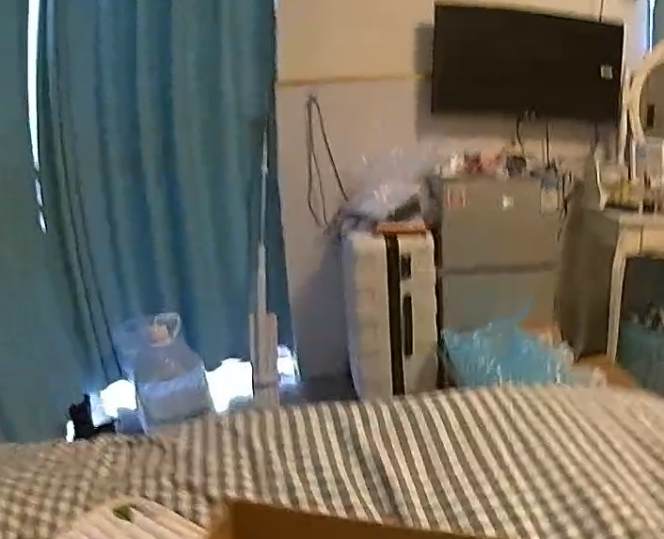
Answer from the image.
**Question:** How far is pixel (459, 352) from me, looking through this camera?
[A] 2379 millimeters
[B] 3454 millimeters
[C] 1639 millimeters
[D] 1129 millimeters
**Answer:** C

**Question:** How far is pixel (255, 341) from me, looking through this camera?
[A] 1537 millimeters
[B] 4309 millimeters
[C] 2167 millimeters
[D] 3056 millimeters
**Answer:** C

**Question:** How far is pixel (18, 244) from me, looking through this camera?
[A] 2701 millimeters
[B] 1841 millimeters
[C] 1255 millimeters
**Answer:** B

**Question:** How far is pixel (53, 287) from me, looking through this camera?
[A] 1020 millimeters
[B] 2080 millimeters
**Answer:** B

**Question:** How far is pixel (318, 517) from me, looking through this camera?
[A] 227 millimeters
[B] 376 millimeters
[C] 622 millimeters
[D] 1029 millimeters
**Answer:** B

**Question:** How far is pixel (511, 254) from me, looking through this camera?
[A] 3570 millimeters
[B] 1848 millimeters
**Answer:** B

